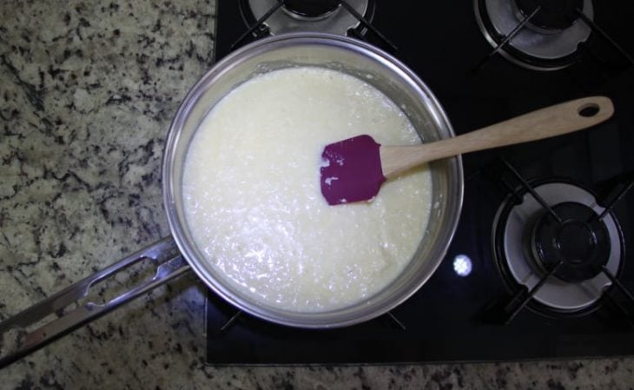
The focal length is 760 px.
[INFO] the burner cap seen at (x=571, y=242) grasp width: 6.7 cm
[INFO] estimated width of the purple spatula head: 5.8 cm
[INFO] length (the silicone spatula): 25.4 cm
